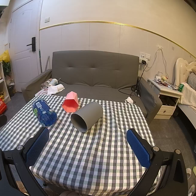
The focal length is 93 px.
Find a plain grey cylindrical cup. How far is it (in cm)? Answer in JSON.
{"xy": [87, 117], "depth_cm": 26.9}
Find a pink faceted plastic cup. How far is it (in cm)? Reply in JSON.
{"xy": [71, 104], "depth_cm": 38.6}
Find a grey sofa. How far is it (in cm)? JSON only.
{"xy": [94, 72], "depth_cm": 111.2}
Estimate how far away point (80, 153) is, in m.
0.228
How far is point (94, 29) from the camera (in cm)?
93.9
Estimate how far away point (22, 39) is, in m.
1.058
